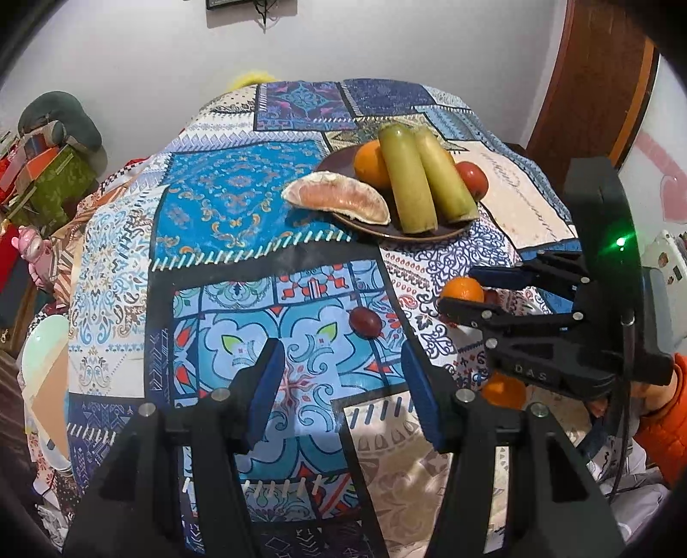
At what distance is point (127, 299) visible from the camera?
194mm

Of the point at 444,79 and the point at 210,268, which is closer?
the point at 210,268

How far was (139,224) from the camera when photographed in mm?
218

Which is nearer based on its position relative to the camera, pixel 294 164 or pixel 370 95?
pixel 294 164

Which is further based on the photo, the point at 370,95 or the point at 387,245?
the point at 370,95

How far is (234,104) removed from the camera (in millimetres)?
417

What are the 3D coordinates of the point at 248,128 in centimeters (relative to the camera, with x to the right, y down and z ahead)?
(-17.2, -26.5, 39.8)

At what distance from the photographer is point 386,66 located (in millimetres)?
1084

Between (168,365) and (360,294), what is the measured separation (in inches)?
6.88

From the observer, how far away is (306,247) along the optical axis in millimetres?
241

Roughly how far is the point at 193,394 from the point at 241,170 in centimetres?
28.5

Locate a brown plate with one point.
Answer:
(339,160)

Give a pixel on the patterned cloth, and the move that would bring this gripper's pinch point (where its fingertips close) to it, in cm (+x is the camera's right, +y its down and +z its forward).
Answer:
[240,206], offset (-11.6, -11.4, 14.1)

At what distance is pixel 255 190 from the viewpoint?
11.42 inches

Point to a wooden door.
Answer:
[593,85]

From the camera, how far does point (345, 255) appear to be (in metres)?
0.240

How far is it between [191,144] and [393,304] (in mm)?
418

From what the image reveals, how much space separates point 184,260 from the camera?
226 millimetres

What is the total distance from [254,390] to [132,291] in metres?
0.217

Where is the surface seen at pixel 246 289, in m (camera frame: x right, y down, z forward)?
(-0.085, 0.011, 0.217)
